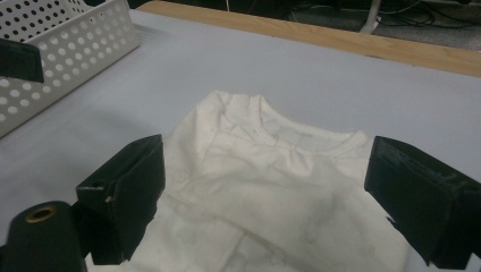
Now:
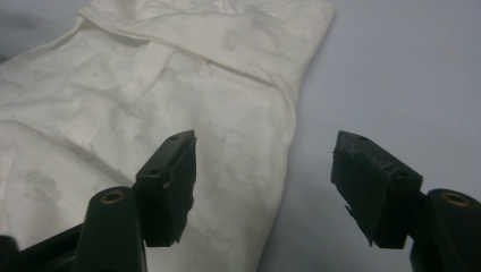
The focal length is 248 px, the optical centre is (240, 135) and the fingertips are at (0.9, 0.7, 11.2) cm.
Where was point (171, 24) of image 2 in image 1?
[242, 200]
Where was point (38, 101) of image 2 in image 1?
out of view
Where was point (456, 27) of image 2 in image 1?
out of view
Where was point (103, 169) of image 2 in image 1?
out of view
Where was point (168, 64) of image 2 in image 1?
[238, 248]
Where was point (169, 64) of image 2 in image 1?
[239, 248]
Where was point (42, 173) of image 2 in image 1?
out of view
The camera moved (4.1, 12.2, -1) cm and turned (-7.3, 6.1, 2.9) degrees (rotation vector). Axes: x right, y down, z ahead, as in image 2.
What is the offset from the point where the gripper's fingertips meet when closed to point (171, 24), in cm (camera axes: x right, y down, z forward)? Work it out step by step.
Same point in image 1: (242, 200)
Lens distortion: small
Corrected for the turn = (242, 200) rotated by (7.3, -6.1, -2.9) degrees = (218, 168)
Shift in y = 168 - 24 = 144 px
Pixels from centre = 168 - 135 = 33 px
Depth = (focal length * move down - pixels from centre * move ahead) / shift = (248 * 12.2 - 33 * (-1)) / 144 = (3025.6 - (-33)) / 144 = 3058.6 / 144 = 21.2 cm
Right of the camera = (x - centre x) * depth / focal length = (171 - 240) * 21.2 / 248 = -5.9 cm
Down from the camera = (y - centre y) * depth / focal length = (24 - 135) * 21.2 / 248 = -9.5 cm
From the fingertips = (right, down, depth) - fingertips = (-5.9, -9.5, 21.2) - (0.9, 0.7, 11.2) = (-6.8, -10.2, 10.0) cm
Would the fingertips close on that exact spot? no
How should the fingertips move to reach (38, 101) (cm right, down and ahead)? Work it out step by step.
Same point in image 1: out of view, so can't triangulate
Depth: about 19.0 cm
Right of the camera: about -15.7 cm
Down from the camera: about -2.7 cm
From the fingertips = (right, down, depth) - fingertips = (-15.7, -2.7, 19.0) - (0.9, 0.7, 11.2) = (-16.6, -3.4, 7.8) cm
Would the fingertips close on that exact spot? no
